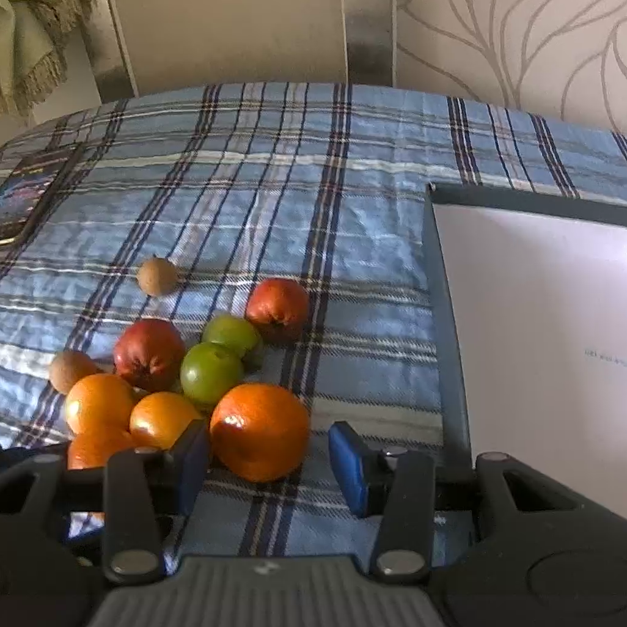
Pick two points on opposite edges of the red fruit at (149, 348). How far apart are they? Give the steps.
Real span ≈ 3.5 cm
Opposite edges: (138, 387), (158, 319)
Apparent span = √((158 − 138)² + (387 − 319)²) = 71 px
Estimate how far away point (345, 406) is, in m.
0.203
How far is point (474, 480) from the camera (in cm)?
8.1
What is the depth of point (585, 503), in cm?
6.1
